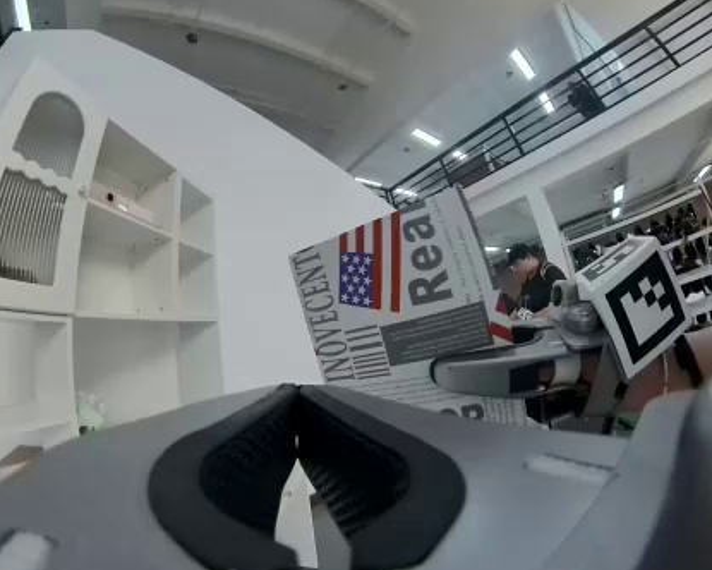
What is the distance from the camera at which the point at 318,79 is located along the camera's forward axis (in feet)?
13.675

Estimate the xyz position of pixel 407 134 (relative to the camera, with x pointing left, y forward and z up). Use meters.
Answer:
(-1.342, 5.650, 3.472)

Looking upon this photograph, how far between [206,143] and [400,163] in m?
6.162

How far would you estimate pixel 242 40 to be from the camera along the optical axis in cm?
294.0

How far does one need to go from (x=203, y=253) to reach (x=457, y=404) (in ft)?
3.836

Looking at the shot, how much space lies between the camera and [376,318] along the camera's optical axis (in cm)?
23.0

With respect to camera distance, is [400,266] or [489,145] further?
[489,145]

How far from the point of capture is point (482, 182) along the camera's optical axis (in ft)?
12.757

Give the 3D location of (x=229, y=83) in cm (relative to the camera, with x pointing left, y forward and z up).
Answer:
(216.1, 357.2, 376.8)

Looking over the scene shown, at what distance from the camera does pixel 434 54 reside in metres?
3.822

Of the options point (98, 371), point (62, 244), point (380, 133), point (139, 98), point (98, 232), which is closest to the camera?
point (62, 244)

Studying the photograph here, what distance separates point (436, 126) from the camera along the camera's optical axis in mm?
5559

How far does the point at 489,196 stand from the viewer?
388.2cm

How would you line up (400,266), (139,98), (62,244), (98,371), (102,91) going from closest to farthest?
1. (400,266)
2. (62,244)
3. (98,371)
4. (102,91)
5. (139,98)

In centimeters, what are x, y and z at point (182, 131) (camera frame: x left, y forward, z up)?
(107.4, 124.7, 100.2)

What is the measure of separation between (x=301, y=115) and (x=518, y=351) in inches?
244.76

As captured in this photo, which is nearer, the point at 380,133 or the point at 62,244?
the point at 62,244

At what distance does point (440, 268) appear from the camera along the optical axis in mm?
211

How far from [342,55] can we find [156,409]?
568.4 cm

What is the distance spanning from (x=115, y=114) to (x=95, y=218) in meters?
1.052

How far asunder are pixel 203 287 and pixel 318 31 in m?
4.970

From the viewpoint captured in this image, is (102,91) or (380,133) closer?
(102,91)

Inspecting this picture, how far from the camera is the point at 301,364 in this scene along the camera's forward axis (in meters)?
1.484
